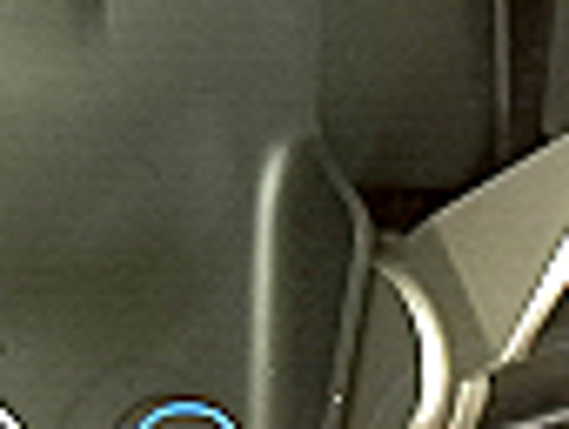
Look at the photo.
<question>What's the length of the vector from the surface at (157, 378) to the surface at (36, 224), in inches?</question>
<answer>4.0 inches</answer>
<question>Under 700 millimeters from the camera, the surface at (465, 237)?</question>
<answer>Yes</answer>
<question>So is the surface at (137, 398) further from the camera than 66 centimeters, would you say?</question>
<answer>No</answer>
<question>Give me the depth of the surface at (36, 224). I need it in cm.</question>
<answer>25.7 centimeters</answer>
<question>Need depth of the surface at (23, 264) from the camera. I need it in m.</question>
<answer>0.255 meters</answer>
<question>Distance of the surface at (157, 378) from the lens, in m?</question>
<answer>0.299 meters</answer>
